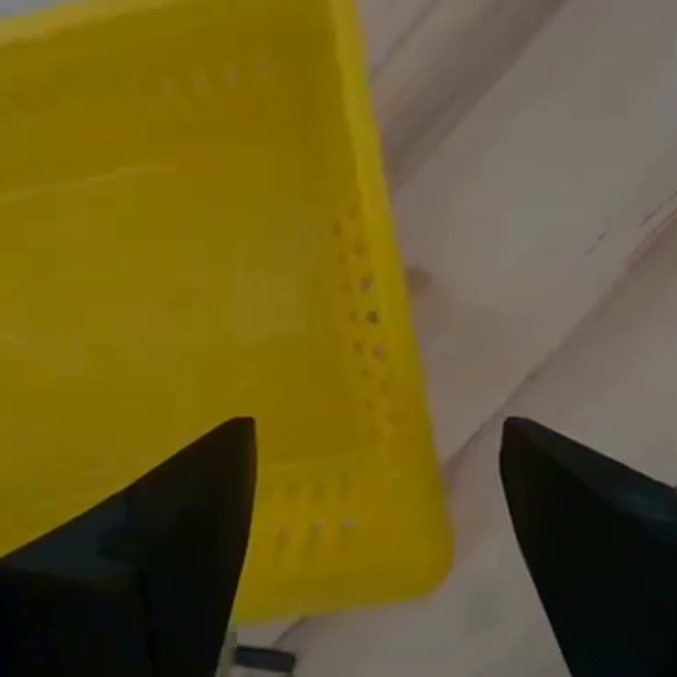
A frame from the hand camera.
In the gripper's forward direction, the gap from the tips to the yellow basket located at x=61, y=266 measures 19 cm.
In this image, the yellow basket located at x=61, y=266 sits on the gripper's left.
